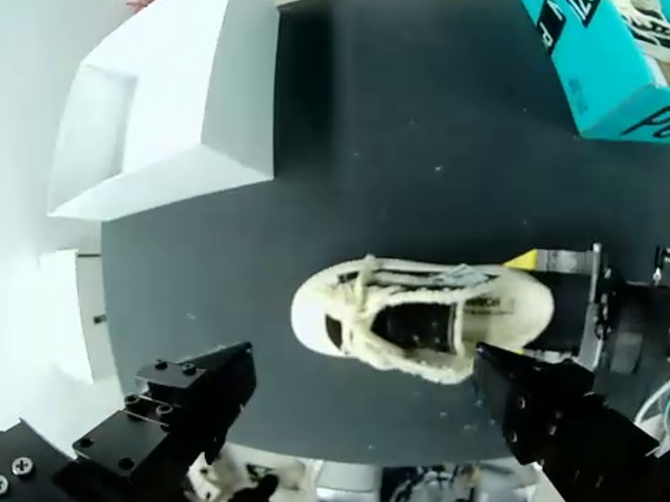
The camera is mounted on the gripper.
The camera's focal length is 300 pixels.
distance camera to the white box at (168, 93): 414 mm
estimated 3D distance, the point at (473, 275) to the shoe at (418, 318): 65 mm
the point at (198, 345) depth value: 392 mm
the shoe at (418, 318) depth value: 248 mm
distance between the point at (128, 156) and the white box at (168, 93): 134 mm
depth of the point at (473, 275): 255 mm
